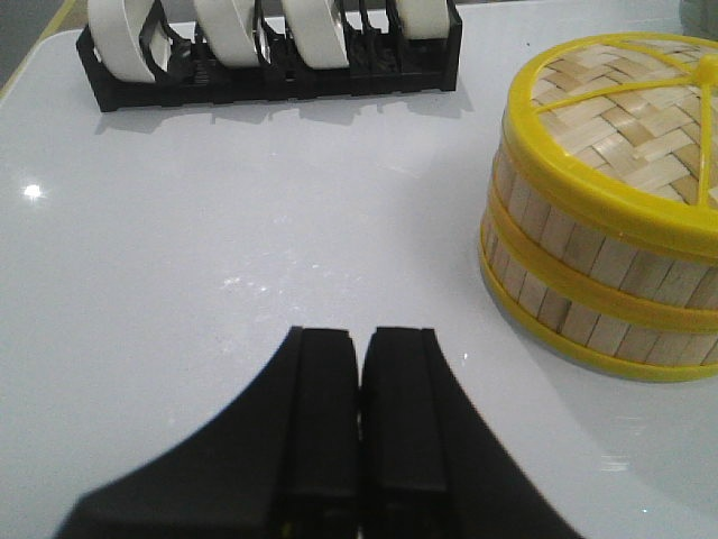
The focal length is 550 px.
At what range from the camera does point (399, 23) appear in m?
0.614

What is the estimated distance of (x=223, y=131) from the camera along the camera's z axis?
586 mm

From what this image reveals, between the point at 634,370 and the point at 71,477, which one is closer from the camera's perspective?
the point at 71,477

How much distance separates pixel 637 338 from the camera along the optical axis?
0.344 m

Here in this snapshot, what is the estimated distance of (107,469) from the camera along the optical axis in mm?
335

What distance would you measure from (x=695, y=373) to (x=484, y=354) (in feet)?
0.438

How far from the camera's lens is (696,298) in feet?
1.010

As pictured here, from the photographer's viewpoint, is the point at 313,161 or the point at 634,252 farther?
the point at 313,161

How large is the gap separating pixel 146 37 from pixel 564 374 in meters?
0.535

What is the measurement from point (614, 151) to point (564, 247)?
0.062 m

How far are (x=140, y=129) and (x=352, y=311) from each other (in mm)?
338

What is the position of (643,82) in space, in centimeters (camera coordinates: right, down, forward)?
(17.6, -10.1, 34.5)

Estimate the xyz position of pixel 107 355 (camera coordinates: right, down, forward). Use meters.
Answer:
(-0.178, 0.078, 0.391)

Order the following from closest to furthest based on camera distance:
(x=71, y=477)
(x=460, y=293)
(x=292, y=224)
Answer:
(x=71, y=477), (x=460, y=293), (x=292, y=224)

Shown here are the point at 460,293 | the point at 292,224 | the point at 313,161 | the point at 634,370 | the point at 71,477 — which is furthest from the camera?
the point at 313,161

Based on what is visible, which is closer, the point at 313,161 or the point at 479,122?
the point at 313,161

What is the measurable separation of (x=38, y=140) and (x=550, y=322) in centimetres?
53.3

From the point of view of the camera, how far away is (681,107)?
12.85 inches

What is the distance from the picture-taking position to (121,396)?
369 mm

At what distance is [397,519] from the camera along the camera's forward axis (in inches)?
2.79

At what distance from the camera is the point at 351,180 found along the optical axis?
1.717ft

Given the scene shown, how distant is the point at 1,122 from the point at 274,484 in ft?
2.229

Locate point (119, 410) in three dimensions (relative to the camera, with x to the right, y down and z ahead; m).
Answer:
(-0.157, 0.108, 0.362)
